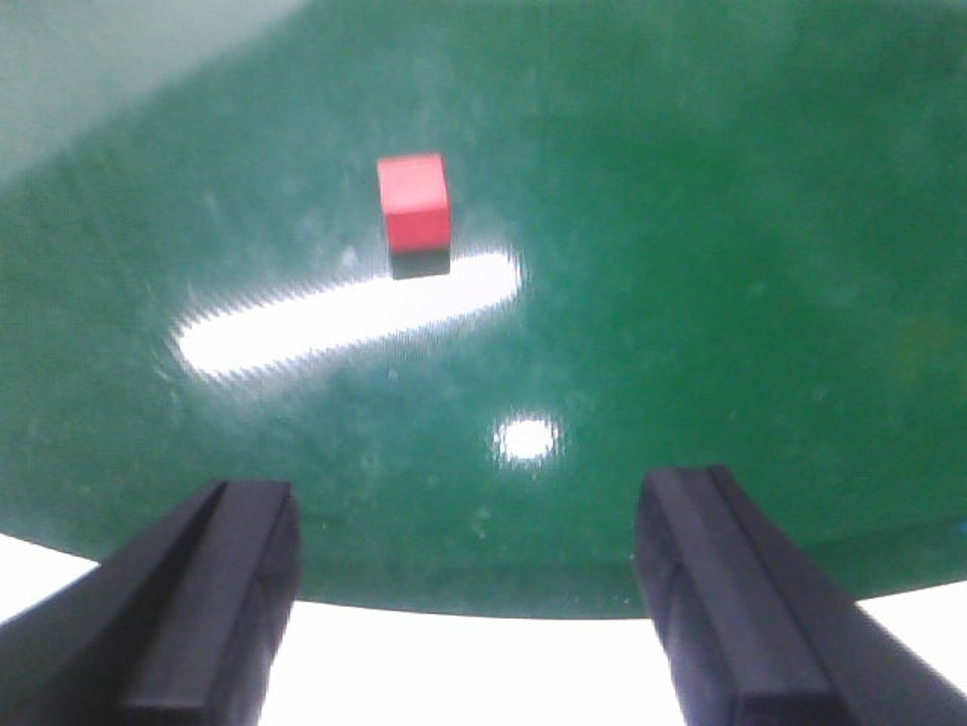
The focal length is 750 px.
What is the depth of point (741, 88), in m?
0.49
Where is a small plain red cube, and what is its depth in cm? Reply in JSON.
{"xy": [414, 197], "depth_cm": 39.7}
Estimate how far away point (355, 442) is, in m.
0.35
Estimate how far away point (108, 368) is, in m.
0.38
